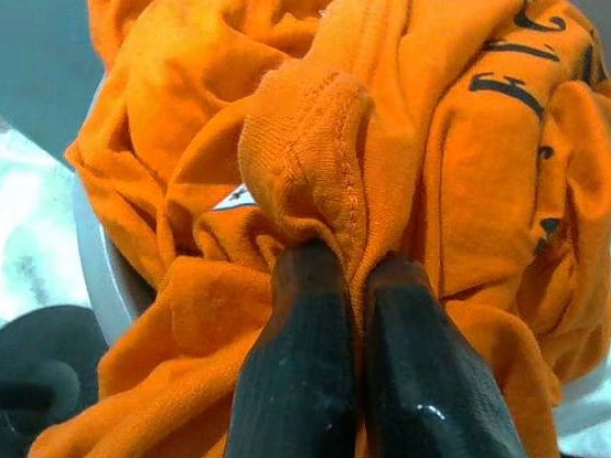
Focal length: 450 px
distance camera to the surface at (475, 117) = 0.114 m
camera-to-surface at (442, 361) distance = 0.060 m
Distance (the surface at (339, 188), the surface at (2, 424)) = 0.800 m
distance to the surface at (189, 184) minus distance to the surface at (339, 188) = 0.063 m
